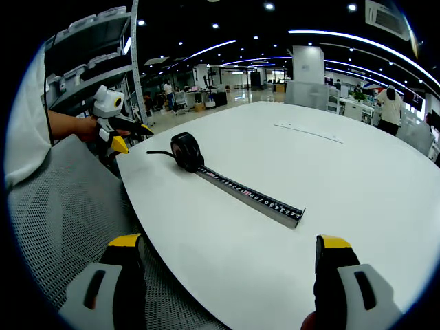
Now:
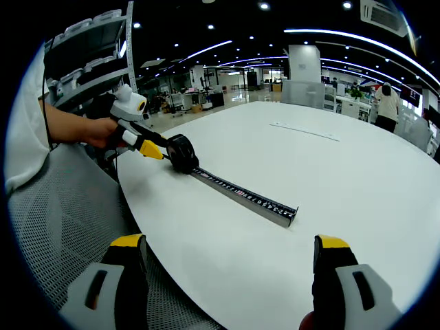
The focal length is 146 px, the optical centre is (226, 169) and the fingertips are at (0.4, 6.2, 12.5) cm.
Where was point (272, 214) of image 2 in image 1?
[279, 215]
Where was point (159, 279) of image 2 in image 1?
[161, 277]
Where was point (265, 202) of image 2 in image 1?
[272, 203]
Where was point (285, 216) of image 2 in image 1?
[292, 217]
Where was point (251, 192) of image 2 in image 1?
[258, 193]
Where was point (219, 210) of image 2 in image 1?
[225, 210]
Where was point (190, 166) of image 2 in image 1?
[195, 165]
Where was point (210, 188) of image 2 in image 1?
[216, 188]
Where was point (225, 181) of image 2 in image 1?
[232, 180]
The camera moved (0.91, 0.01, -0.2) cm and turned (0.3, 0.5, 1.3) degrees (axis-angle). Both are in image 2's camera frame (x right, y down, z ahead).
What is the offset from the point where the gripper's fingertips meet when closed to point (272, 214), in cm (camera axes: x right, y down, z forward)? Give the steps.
Match in image 1: (279, 215)
Lens distortion: small
With the camera's turn undone = (279, 215) rotated by (-0.3, -0.5, -1.3) degrees = (279, 214)
Disparity in x = 279 - 272 = 7 px, too small to triangulate
Estimated depth ≈ 20.4 cm
Right of the camera ≈ 7.0 cm
Down from the camera ≈ 6.9 cm
From the fingertips = (right, down, depth) - fingertips = (7.0, 6.9, 20.4) - (0.4, 6.2, 12.5) = (6.6, 0.7, 7.9) cm
Between the fingers? no
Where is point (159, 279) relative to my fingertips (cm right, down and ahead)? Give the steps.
Match in image 1: (161, 277)
Lens distortion: too large to triangulate
Estimated depth ≈ 14.4 cm
Right of the camera ≈ -9.4 cm
Down from the camera ≈ 15.4 cm
From the fingertips = (right, down, depth) - fingertips = (-9.4, 15.4, 14.4) - (0.4, 6.2, 12.5) = (-9.8, 9.2, 1.9) cm
Between the fingers? no
